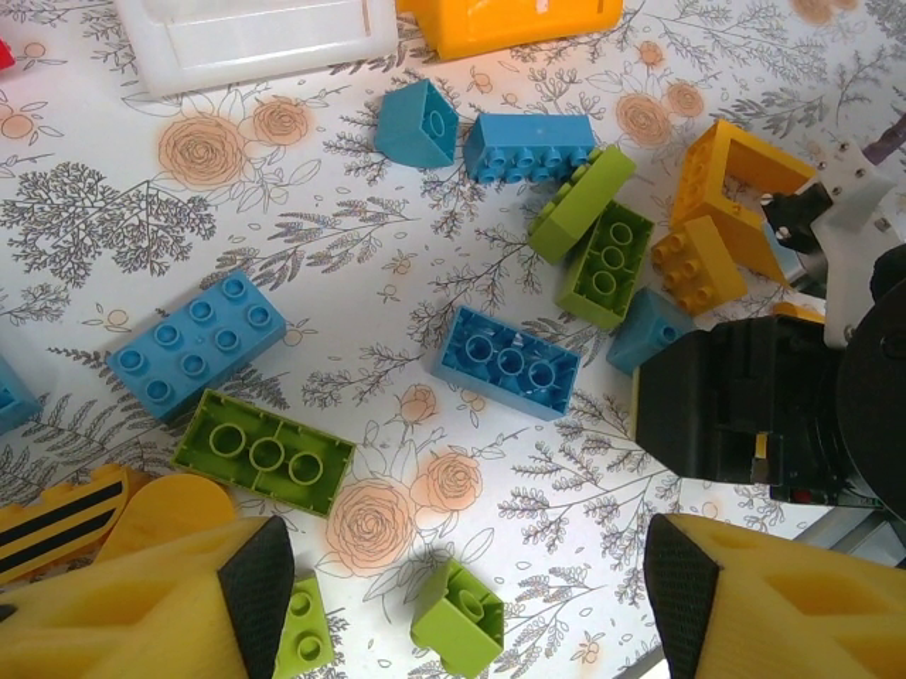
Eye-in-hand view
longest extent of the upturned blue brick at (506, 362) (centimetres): 6.4
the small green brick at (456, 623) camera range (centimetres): 20.6
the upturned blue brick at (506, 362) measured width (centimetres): 3.4
